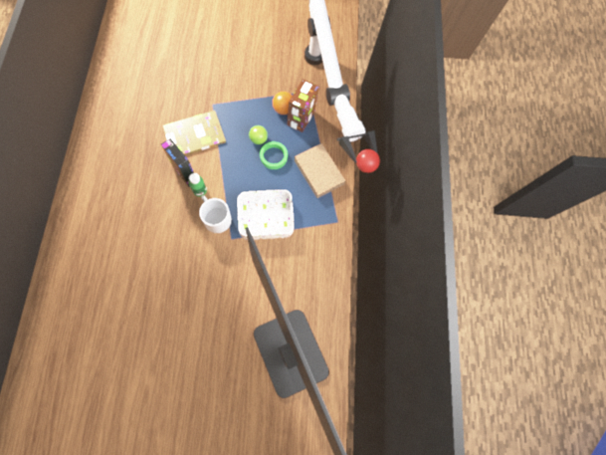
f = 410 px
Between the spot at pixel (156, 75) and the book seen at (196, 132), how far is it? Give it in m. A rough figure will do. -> 0.3
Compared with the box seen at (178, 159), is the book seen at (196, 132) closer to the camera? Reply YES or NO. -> NO
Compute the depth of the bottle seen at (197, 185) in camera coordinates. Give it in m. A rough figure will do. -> 1.3
